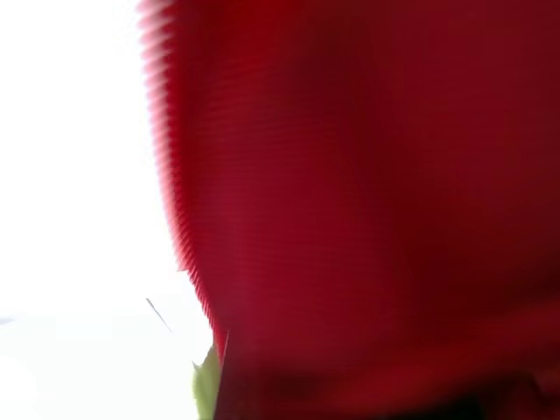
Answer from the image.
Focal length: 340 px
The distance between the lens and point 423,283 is four inches.
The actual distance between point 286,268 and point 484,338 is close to two inches.
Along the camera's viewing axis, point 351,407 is four inches out.
